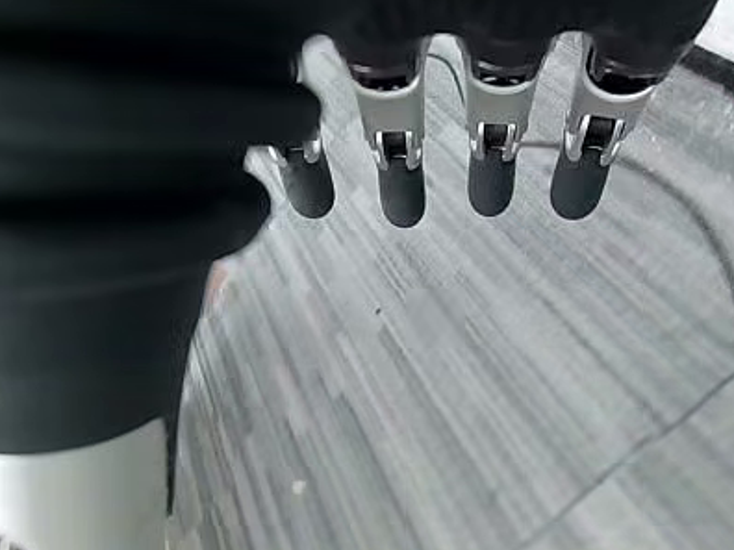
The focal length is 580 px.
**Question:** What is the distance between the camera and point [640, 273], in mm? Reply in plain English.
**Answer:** The camera sees point [640, 273] at a depth of 707 millimeters.

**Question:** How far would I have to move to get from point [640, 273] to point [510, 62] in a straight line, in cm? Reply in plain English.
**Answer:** The Euclidean distance from point [640, 273] to point [510, 62] measures 66.8 centimeters.

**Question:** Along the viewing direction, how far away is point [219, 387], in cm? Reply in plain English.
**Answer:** The estimated depth of point [219, 387] from the camera is 121.0 centimeters.

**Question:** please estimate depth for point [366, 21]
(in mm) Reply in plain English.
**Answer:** Along the camera's viewing axis, point [366, 21] is 88 millimeters out.

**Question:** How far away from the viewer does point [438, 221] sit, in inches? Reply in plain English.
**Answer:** The estimated depth of point [438, 221] from the camera is 38.7 inches.

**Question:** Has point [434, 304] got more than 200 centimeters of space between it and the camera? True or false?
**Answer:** False.

